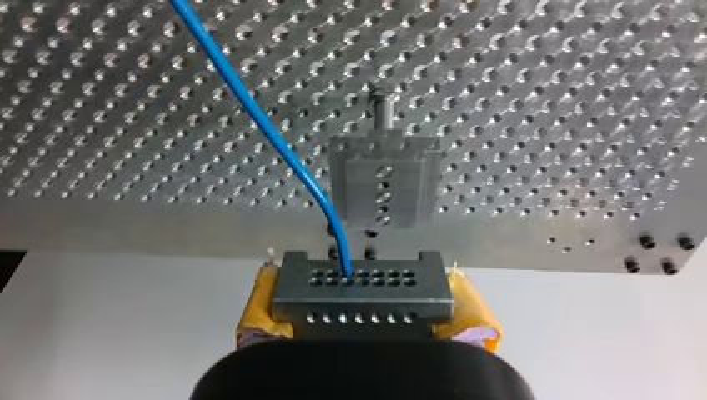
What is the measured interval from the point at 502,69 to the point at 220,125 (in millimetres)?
178

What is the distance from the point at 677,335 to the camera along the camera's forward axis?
884 mm

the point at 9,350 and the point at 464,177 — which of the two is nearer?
the point at 464,177

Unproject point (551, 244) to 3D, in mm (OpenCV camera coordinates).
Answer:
(154, 24, 396)

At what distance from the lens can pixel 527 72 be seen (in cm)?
29.5

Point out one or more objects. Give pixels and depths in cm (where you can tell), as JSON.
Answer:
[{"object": "blue cable", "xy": [250, 107]}, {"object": "grey fixture", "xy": [384, 187]}, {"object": "grey connector", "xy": [361, 289], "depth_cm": 11.8}]

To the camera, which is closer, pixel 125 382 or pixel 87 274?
pixel 125 382

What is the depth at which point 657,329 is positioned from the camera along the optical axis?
34.98 inches

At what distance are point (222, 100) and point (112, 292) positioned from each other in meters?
0.724

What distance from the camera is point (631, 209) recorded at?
36.6 cm

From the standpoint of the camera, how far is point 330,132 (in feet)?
1.073

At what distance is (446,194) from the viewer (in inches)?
14.25

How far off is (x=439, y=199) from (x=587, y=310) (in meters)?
0.663

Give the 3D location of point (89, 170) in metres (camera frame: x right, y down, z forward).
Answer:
(-0.189, -0.031, 0.357)

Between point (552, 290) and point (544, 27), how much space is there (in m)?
0.746

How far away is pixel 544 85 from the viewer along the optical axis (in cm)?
29.7

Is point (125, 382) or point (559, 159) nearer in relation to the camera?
point (559, 159)

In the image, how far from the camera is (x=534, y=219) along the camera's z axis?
0.377 metres
